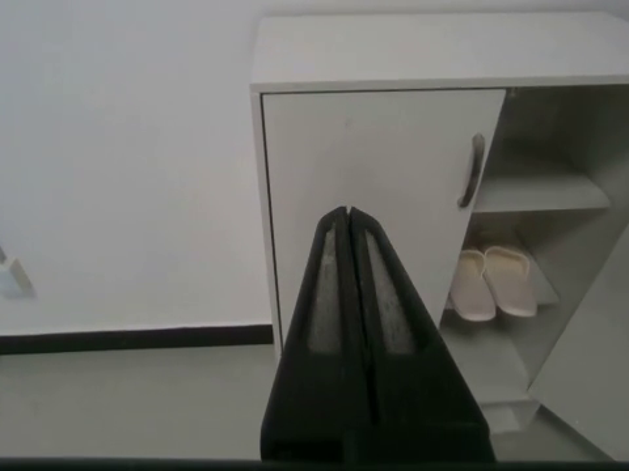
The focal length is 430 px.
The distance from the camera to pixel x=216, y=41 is 21.8 inches.
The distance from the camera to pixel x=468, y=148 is 15.9 inches.
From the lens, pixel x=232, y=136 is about 24.9 inches away.
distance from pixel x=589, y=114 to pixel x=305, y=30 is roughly 15.5 inches
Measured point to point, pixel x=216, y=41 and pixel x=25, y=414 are 31.2 inches apart.
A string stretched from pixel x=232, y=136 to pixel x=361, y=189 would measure 11.4 inches.
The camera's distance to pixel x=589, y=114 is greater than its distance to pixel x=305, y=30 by 3.8 inches.
